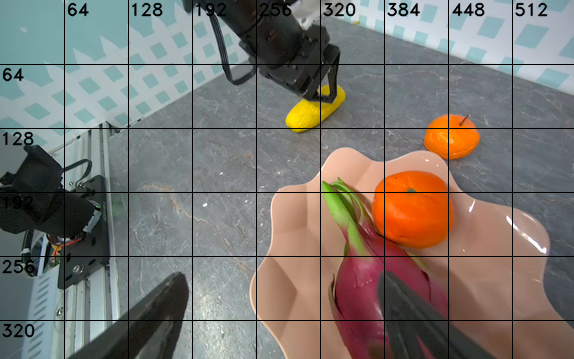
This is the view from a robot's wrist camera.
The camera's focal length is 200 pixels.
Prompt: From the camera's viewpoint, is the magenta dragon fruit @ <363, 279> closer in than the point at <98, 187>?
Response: yes

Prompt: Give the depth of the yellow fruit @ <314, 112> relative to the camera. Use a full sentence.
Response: The yellow fruit @ <314, 112> sits 0.345 metres from the camera.

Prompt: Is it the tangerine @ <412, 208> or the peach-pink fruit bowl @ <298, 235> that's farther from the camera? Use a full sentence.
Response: Between the tangerine @ <412, 208> and the peach-pink fruit bowl @ <298, 235>, the greater distance from the camera belongs to the peach-pink fruit bowl.

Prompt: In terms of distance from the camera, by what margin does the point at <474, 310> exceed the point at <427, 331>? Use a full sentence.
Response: The distance from the camera to the point at <474, 310> exceeds that to the point at <427, 331> by 0.118 metres.

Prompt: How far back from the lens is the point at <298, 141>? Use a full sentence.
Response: The range from the camera to the point at <298, 141> is 0.367 metres.

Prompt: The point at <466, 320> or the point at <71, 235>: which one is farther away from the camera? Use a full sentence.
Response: Of the two, the point at <466, 320> and the point at <71, 235>, the farther is the point at <71, 235>.

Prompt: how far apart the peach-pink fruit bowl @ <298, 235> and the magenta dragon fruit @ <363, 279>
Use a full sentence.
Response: The vector from the peach-pink fruit bowl @ <298, 235> to the magenta dragon fruit @ <363, 279> has a length of 0.095 metres.

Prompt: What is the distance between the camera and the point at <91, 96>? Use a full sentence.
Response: The distance between the lens and the point at <91, 96> is 0.506 metres.

